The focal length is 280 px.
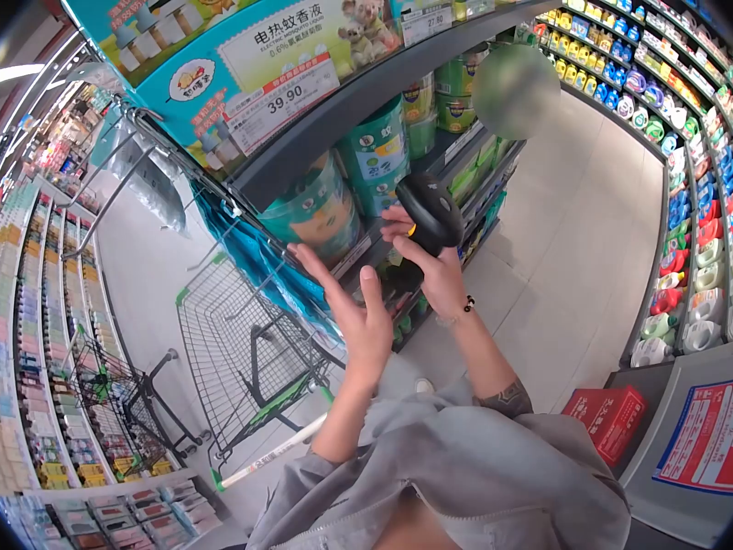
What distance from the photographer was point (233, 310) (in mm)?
1330

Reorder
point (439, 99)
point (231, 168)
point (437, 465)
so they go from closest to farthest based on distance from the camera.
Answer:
1. point (231, 168)
2. point (437, 465)
3. point (439, 99)

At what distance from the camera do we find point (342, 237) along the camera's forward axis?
403mm

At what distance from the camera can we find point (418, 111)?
0.42m

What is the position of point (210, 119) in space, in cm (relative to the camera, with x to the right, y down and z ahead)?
(-10.6, -10.6, 15.0)

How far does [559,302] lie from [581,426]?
4.900ft

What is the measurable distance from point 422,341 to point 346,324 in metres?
1.18

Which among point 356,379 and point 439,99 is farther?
point 439,99

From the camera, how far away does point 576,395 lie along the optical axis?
4.064 feet

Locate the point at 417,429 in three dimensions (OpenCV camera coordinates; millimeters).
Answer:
(84, 254, 413)

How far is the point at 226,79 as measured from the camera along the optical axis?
0.14 metres

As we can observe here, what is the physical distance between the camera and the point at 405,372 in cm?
146.0

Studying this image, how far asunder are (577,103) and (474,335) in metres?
2.69

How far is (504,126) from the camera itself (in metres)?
0.76

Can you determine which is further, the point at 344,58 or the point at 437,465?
the point at 437,465

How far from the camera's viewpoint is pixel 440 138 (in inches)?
21.63

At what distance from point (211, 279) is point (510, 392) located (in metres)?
1.28

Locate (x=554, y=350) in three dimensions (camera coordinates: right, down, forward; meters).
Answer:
(1.141, 0.456, 1.398)

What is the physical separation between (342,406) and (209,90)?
1.214 ft

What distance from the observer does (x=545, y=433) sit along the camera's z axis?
10.97 inches

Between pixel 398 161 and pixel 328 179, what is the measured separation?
0.455 ft

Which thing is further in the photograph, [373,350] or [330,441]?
[330,441]

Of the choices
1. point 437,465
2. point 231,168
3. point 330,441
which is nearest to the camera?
point 231,168
